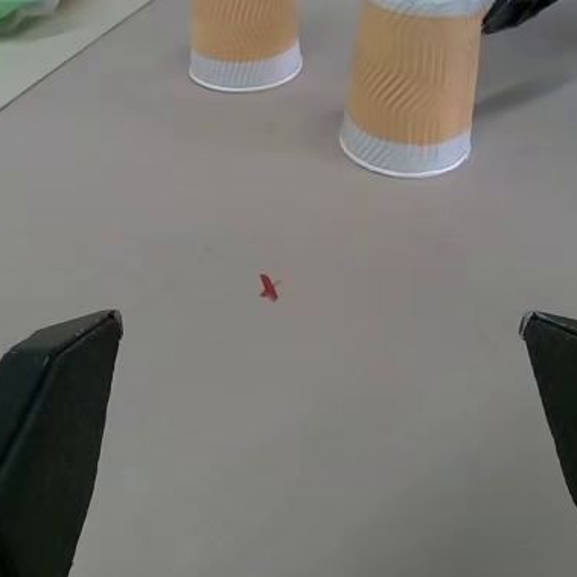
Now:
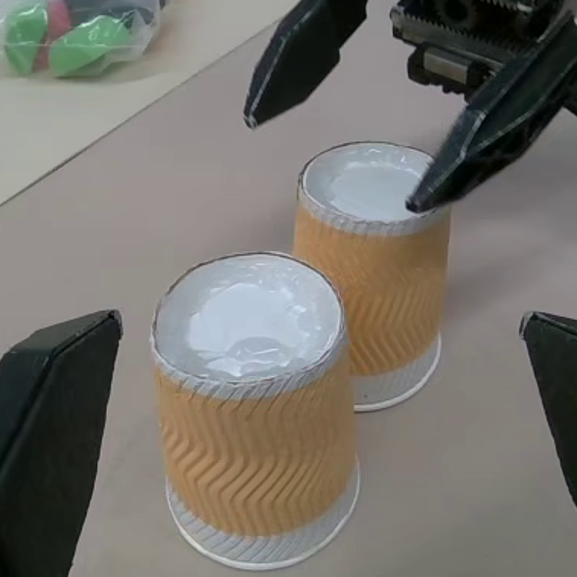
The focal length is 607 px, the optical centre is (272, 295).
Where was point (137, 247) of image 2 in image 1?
[69, 198]
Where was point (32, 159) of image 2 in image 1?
out of view
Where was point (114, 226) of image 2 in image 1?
[43, 179]
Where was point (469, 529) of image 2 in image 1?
[419, 429]
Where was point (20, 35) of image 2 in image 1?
out of view
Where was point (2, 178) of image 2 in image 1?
out of view
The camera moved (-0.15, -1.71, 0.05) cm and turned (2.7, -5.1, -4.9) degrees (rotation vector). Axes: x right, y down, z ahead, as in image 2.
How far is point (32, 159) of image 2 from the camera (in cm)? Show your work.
Match in image 1: out of view, so can't triangulate
Depth ≈ 37.9 cm
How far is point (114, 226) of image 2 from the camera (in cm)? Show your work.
Match in image 1: (43, 179)
Lens distortion: small
Corrected for the turn = (43, 179) rotated by (-2.7, 5.1, 4.9) degrees = (113, 195)
Parallax in y = 195 - 226 = -31 px
Pixels from centre = 195 - 295 = -100 px
Depth = (focal length · move down - pixels from centre · move ahead) / parallax = (607 · (-1.71) - (-100) · 0.05) / (-31) = (-1037.97 - (-5)) / (-31) = -1032.97 / (-31) = 33.3 cm
